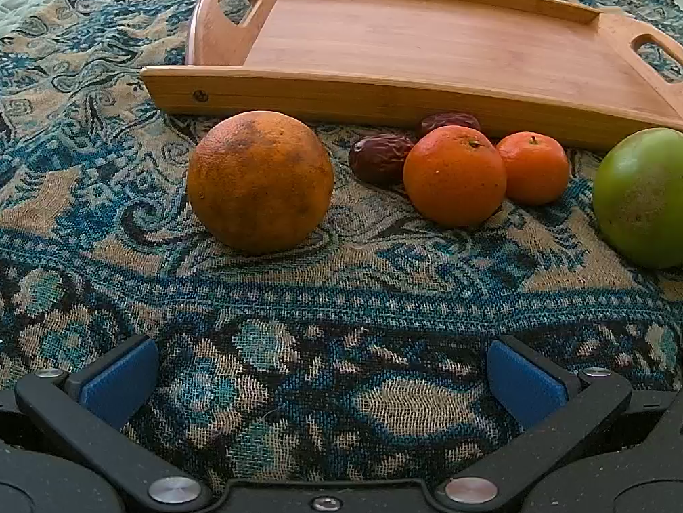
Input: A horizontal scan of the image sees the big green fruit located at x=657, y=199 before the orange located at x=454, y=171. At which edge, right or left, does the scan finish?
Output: Left
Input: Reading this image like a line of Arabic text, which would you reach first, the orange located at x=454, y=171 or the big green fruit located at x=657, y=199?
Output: The big green fruit
